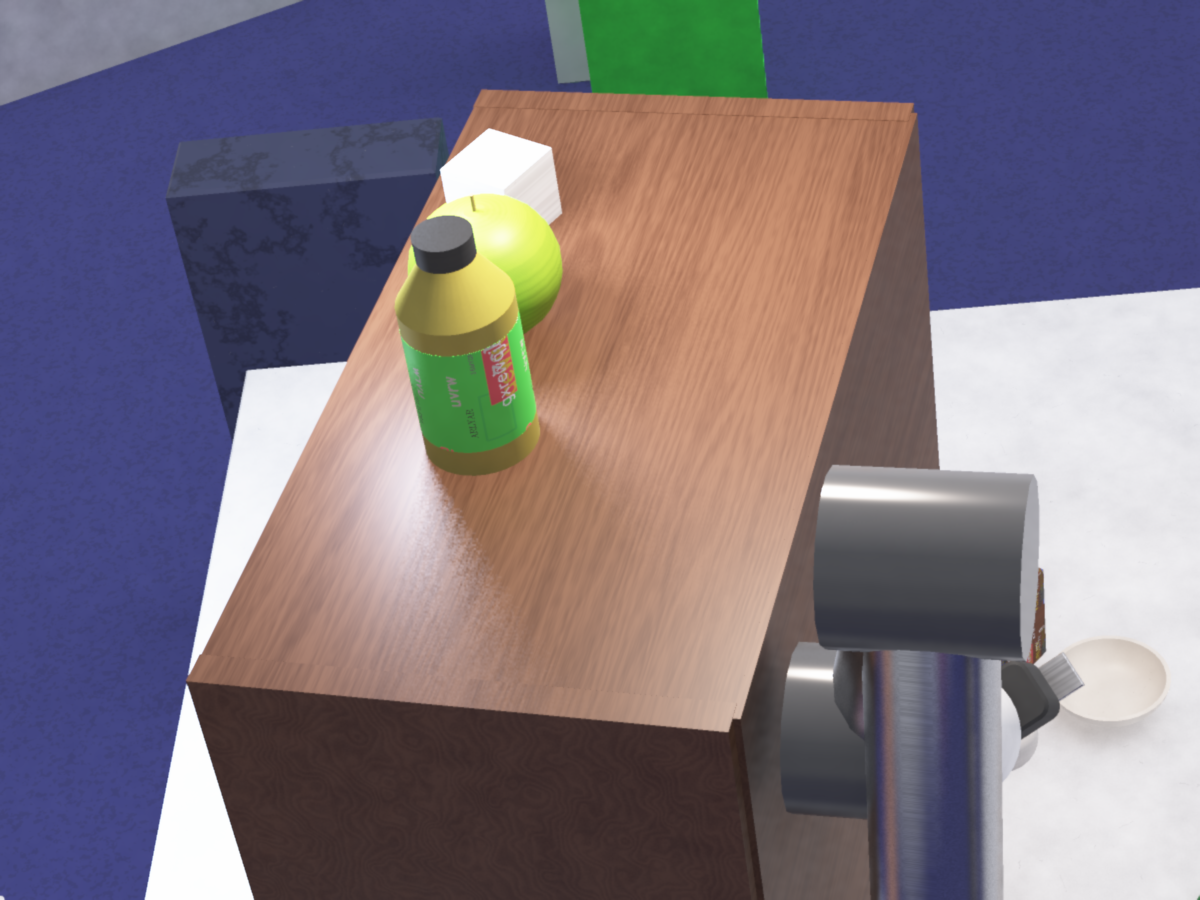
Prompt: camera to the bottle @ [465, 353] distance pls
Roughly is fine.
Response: About 1.3m.

